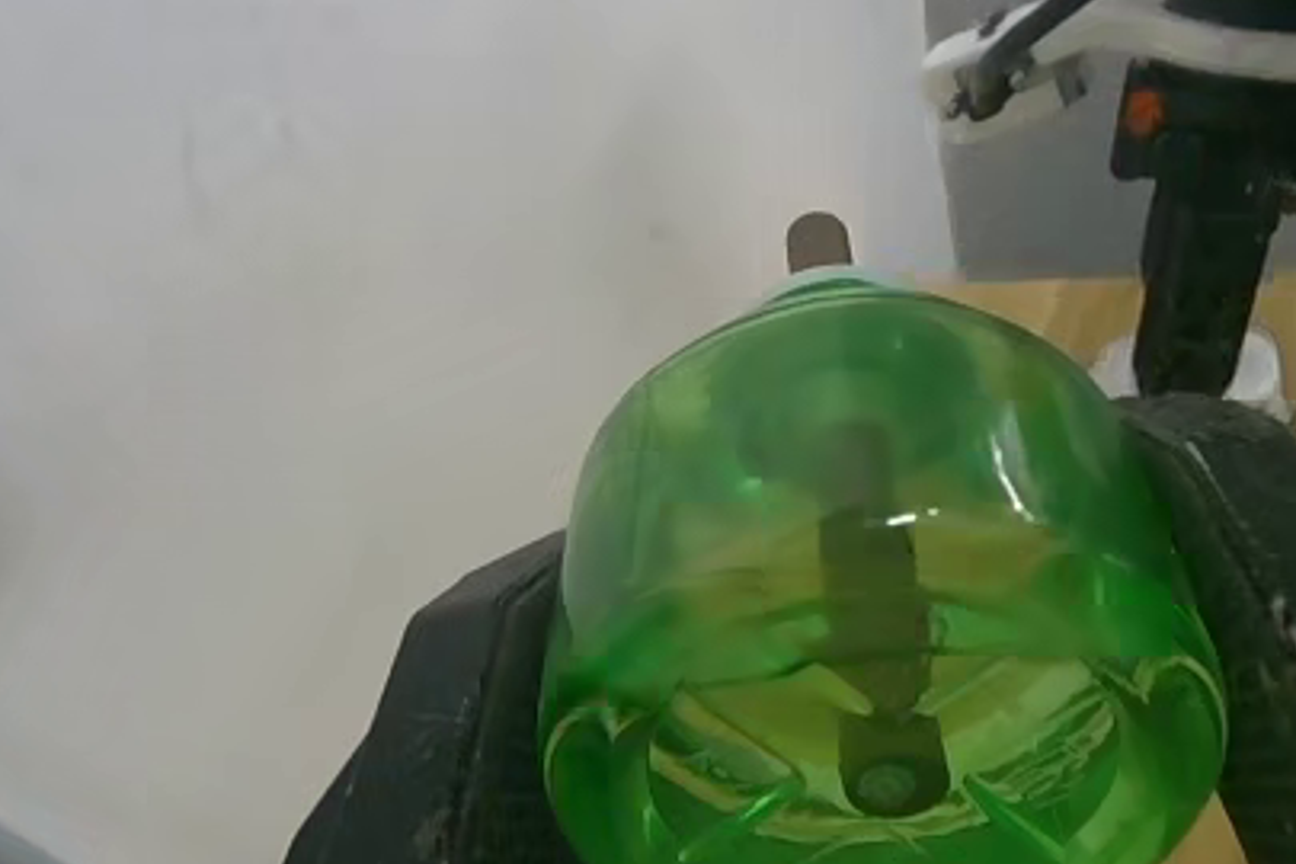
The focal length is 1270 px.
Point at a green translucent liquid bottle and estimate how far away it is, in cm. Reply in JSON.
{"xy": [884, 708], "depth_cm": 8.0}
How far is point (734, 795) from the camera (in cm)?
8.4
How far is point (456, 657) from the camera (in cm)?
8.0
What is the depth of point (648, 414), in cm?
8.9
